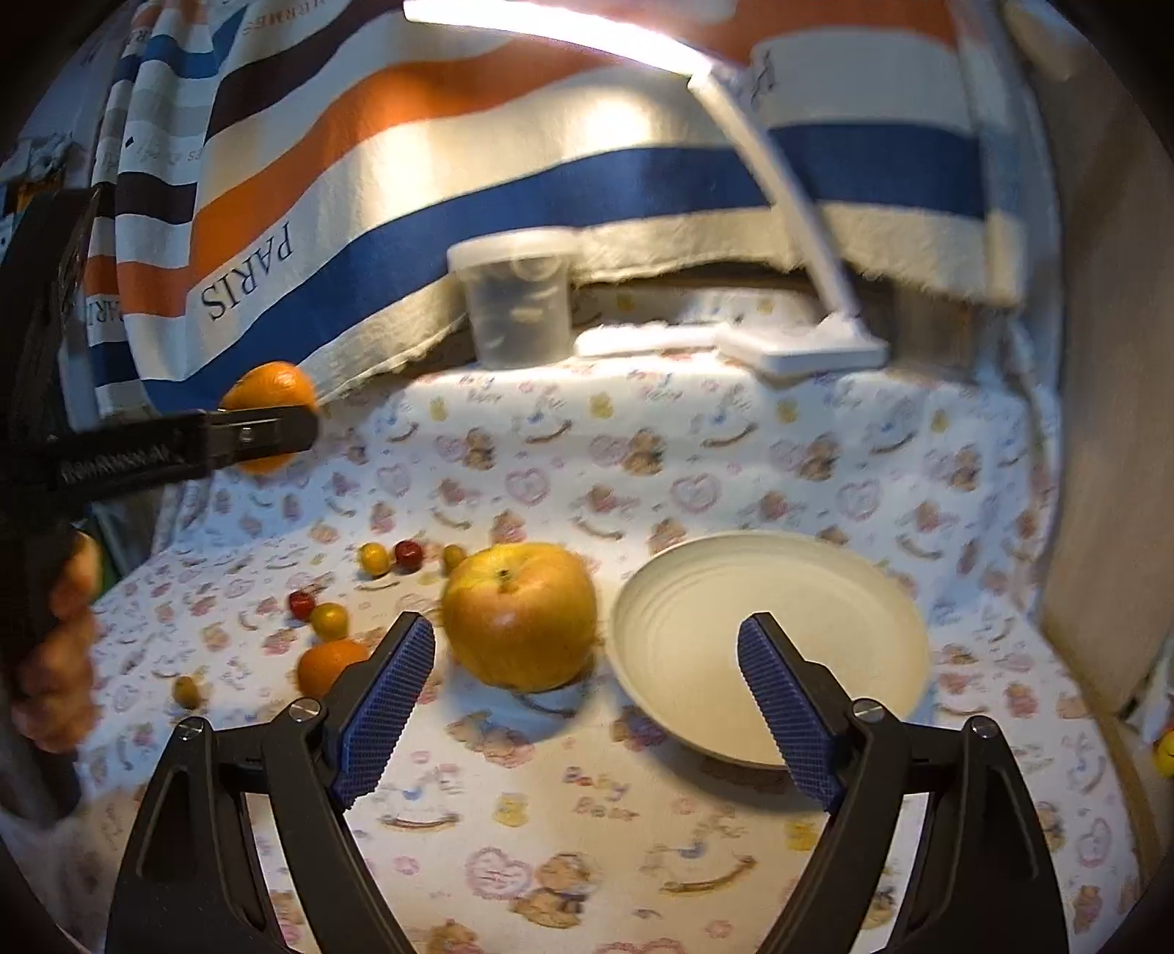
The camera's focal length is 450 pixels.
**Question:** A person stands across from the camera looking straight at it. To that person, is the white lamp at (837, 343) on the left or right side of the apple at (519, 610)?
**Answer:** Left.

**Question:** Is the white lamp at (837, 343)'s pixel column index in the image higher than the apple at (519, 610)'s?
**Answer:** Yes.

